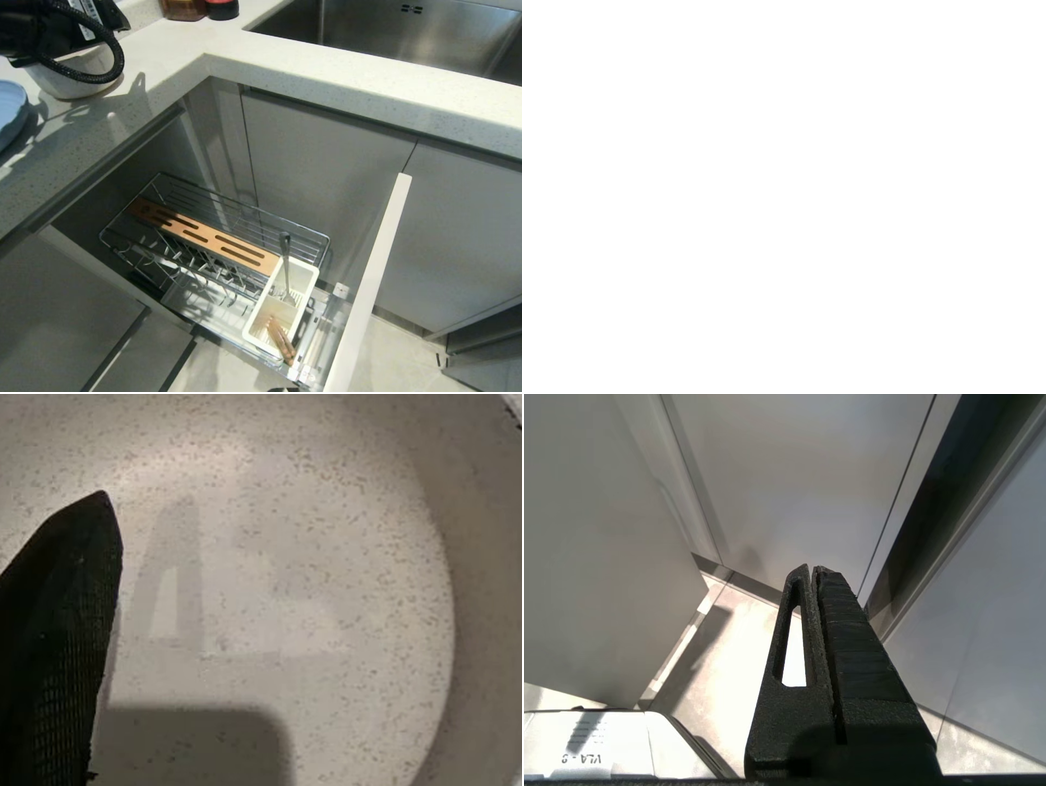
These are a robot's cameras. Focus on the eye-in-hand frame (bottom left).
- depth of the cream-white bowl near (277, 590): 175 mm.
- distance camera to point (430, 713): 164 mm.
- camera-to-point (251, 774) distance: 165 mm.
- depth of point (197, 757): 167 mm.
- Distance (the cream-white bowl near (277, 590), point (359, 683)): 26 mm.
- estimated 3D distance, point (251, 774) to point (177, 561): 47 mm.
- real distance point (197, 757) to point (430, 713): 47 mm.
